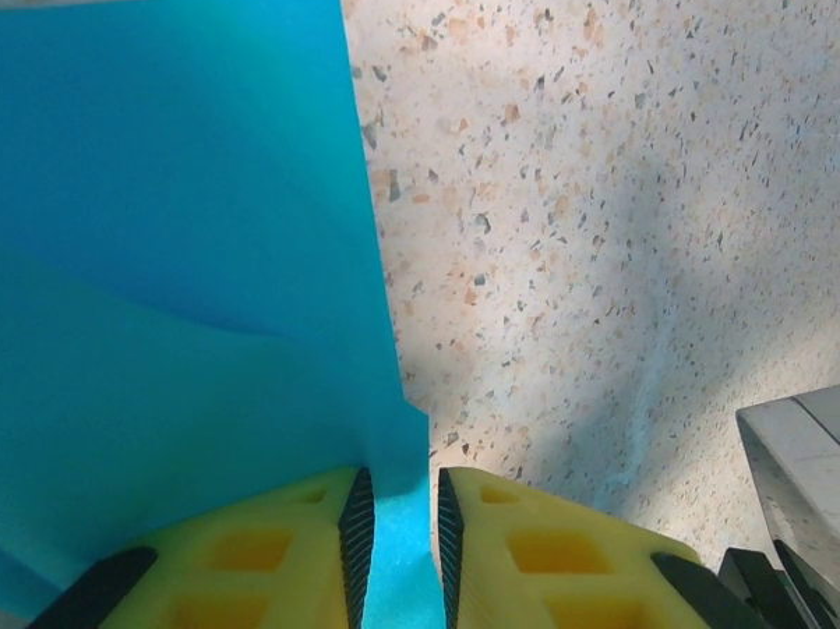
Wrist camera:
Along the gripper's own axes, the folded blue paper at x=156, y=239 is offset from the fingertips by 2.7 cm left, 5.1 cm up and 1.2 cm back.
